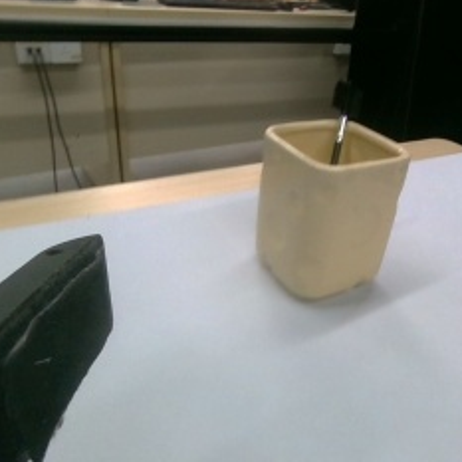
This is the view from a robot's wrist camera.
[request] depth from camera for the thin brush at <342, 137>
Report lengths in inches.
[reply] 12.9
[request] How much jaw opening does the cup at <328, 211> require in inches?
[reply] 3.8
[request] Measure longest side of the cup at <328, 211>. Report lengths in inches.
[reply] 5.3
